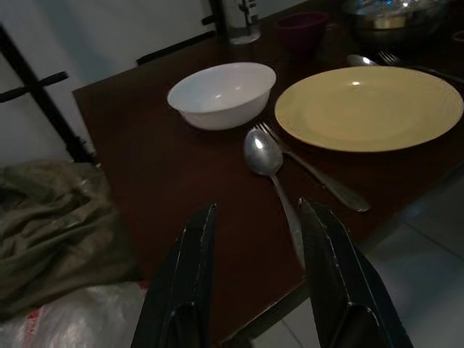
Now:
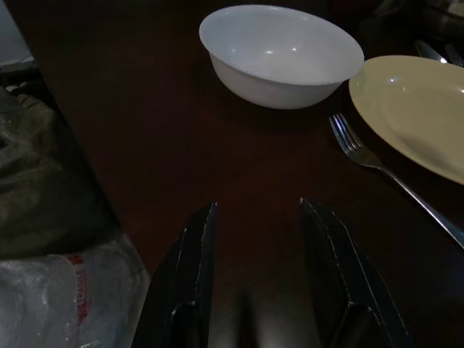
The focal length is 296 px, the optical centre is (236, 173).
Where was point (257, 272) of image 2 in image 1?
[180, 222]
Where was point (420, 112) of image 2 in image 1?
[329, 109]
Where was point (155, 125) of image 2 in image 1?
[143, 155]
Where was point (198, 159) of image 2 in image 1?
[163, 169]
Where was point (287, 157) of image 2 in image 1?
[218, 158]
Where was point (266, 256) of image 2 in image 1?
[187, 213]
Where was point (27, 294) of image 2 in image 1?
[107, 308]
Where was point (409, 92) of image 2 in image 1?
[326, 96]
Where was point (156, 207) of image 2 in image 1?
[134, 198]
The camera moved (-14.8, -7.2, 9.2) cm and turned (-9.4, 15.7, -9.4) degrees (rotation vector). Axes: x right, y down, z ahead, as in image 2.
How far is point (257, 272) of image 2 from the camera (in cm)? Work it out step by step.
Match in image 1: (180, 222)
Lens distortion: small
Corrected for the turn = (180, 222) rotated by (9.4, -15.7, 9.4) degrees = (86, 158)
Parallax in x = 86 − 257 = -171 px
Pixels from centre = 86 − 236 = -150 px
Depth = (focal length × move right − pixels from centre × move ahead) / parallax = (296 × (-14.8) − (-150) × 9.2) / (-171) = (-4380.8 − (-1380)) / (-171) = -3000.8 / (-171) = 17.5 cm
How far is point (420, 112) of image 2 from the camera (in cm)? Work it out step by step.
Match in image 1: (329, 109)
Lens distortion: small
Corrected for the turn = (329, 109) rotated by (9.4, -15.7, 9.4) degrees = (260, 70)
Parallax in x = 260 − 420 = -160 px
Pixels from centre = 260 − 236 = 24 px
Depth = (focal length × move right − pixels from centre × move ahead) / parallax = (296 × (-14.8) − 24 × 9.2) / (-160) = (-4380.8 − 220.8) / (-160) = -4601.6 / (-160) = 28.8 cm
